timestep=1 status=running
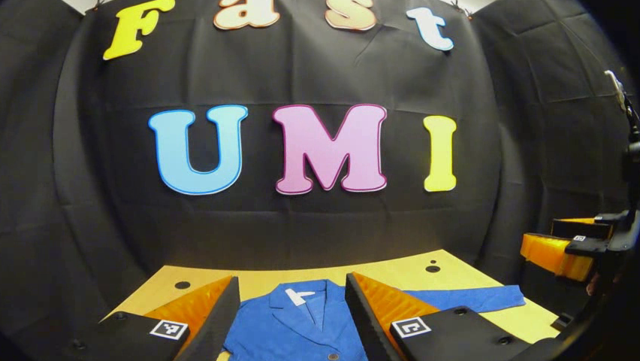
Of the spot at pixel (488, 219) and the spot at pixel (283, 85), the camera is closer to the spot at pixel (283, 85).
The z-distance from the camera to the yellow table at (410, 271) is 0.732 m.
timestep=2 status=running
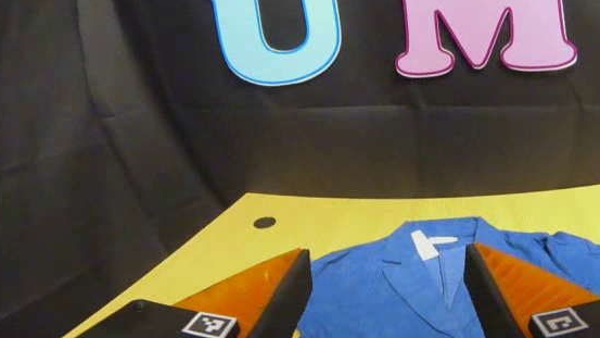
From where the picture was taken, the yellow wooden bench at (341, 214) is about 0.788 m away.
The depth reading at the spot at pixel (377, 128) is 0.727 m.
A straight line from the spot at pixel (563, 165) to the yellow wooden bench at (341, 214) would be 0.513 m long.
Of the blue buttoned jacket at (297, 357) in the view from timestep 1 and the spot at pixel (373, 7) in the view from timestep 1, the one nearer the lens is the blue buttoned jacket at (297, 357) in the view from timestep 1.
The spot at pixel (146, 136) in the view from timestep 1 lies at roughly 0.654 m from the camera.
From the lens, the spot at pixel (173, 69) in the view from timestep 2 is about 0.880 m away.
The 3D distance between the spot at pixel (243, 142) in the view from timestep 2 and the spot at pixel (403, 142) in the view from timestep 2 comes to 0.415 m.
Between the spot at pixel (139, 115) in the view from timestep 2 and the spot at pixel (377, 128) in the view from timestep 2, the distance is 0.711 m.
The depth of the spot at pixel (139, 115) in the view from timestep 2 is 0.976 m.
